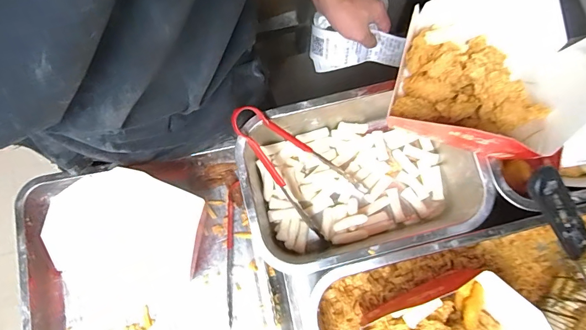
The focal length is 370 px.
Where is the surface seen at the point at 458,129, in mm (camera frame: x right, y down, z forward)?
(169, -36, 375)

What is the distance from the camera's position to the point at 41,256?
57.5 cm

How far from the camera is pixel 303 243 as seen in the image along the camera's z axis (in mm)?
533

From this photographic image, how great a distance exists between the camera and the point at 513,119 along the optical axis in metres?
0.428

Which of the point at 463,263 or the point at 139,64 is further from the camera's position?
the point at 463,263

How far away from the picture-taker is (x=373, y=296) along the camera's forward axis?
1.722 ft

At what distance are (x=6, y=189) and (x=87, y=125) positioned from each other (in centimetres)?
133.6

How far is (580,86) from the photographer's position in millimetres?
391

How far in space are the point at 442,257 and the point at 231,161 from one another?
0.361 meters

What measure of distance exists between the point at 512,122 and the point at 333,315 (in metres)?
0.342

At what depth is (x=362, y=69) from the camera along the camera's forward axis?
4.463ft

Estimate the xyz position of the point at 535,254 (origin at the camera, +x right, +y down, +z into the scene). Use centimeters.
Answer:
(36.0, 13.2, 54.0)

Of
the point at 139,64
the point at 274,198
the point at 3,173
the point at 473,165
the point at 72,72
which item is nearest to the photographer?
the point at 72,72

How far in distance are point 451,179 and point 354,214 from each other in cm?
15.9

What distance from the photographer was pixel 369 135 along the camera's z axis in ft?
1.899

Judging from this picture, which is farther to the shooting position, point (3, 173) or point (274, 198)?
point (3, 173)

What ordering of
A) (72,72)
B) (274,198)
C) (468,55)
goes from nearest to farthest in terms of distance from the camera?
1. (72,72)
2. (468,55)
3. (274,198)

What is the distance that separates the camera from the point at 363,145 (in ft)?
1.892

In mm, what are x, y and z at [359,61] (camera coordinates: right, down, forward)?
(112, -173, 622)

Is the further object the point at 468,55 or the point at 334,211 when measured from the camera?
the point at 334,211

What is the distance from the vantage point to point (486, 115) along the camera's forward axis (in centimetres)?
44.3

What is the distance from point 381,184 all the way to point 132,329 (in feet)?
1.468

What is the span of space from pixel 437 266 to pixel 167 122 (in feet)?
1.365
